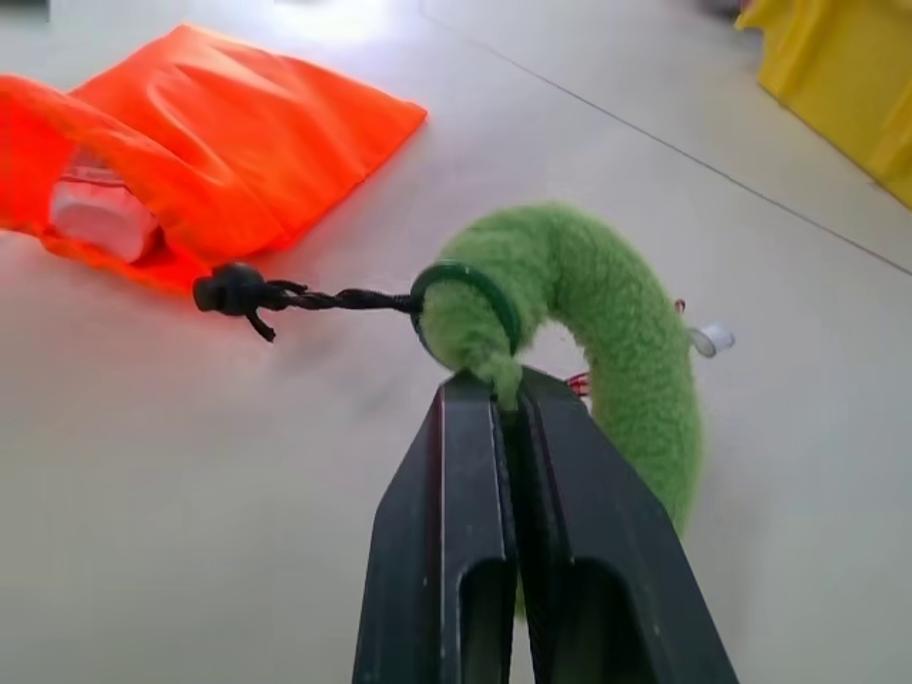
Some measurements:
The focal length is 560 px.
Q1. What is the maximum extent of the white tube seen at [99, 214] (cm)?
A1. around 4.4 cm

